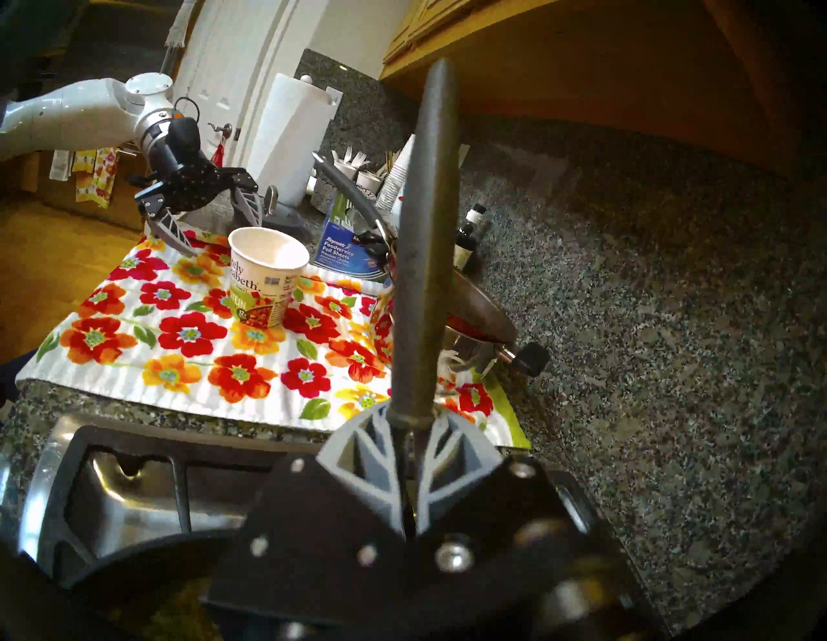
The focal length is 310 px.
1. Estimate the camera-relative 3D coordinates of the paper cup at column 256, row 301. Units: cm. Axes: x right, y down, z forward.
(-16.9, -1.8, 34.3)
